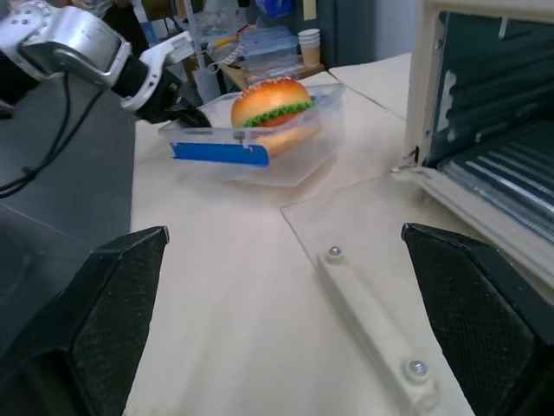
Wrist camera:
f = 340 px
shallower of point x=465, y=50 and point x=338, y=187: Point x=465, y=50.
container visible: Yes.
